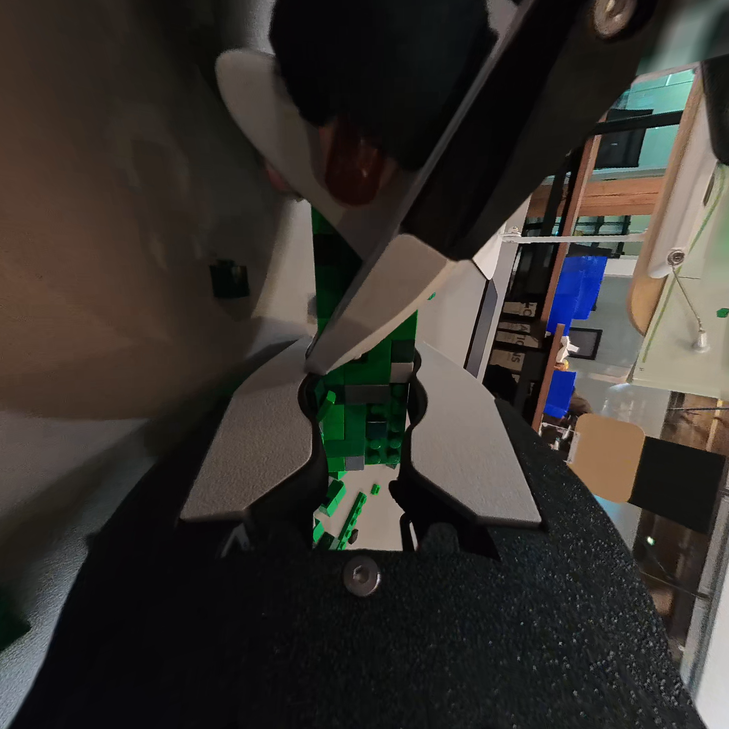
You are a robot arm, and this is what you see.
Query: Tell me the distance from the camera to the surface at <698, 110>.
Result: 250 millimetres.
Query: Compute the depth of the surface at <237, 135> in camera coordinates.
Result: Depth: 94 millimetres.
Query: How far do you reckon the surface at <686, 485> is from the surface at <698, 110>?
Result: About 1433 millimetres.
Query: is the camera less than 40 millimetres away from the surface at <527, 431>
Reply YES or NO.
Result: NO.
Query: Say the depth of the surface at <590, 503>.
Result: The camera is 64 millimetres from the surface at <590, 503>.
Query: How far away does the surface at <687, 622> sit from the point where this was shot?
Result: The surface at <687, 622> sits about 2685 millimetres away.
Query: Find the distance between the surface at <686, 485> and the camera.
Result: 1132 millimetres, roughly.
Query: From the camera's point of view, is the surface at <476, 355> more than 300 millimetres away? Reply YES or NO.
Result: YES.
